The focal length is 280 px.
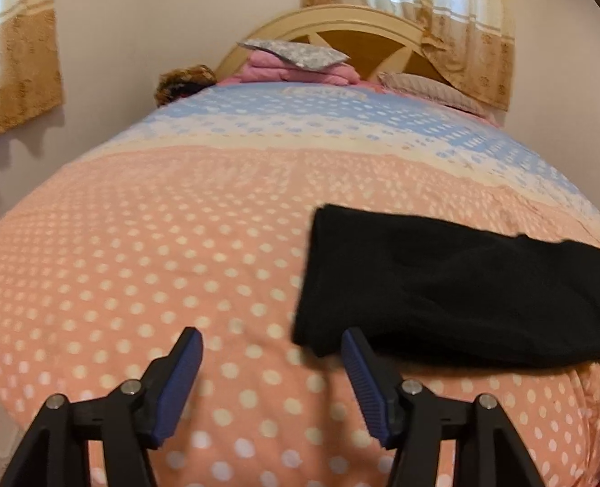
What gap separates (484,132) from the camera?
833 mm

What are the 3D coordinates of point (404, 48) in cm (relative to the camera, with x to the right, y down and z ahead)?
(69.6, -123.8, 135.8)

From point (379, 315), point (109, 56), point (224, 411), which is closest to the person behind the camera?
point (224, 411)

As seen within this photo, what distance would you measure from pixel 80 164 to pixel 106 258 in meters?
0.330

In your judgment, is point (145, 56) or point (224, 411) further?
point (145, 56)

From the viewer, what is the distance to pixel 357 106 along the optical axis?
0.757 meters

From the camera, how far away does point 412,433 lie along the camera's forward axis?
2.24 inches

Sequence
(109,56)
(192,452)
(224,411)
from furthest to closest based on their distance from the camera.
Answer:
(109,56) → (224,411) → (192,452)

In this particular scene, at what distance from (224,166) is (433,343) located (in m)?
0.304

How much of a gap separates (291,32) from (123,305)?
1.842m

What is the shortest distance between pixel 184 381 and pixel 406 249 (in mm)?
169

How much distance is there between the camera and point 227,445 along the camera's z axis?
0.100 m

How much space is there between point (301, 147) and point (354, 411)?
36.8cm

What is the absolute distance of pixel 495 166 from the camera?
0.486 metres

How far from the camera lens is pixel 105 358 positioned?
12.5 cm

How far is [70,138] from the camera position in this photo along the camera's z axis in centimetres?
94.1

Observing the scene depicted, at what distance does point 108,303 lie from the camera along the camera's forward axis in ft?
0.518

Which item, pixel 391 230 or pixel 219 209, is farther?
pixel 219 209

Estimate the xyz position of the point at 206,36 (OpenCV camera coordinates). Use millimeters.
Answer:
(-565, -1388, 1385)

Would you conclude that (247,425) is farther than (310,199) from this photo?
No

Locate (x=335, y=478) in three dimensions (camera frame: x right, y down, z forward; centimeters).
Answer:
(2.0, 10.5, 9.1)

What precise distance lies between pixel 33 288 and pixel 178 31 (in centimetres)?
198.3

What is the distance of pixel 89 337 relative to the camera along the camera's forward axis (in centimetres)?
13.3
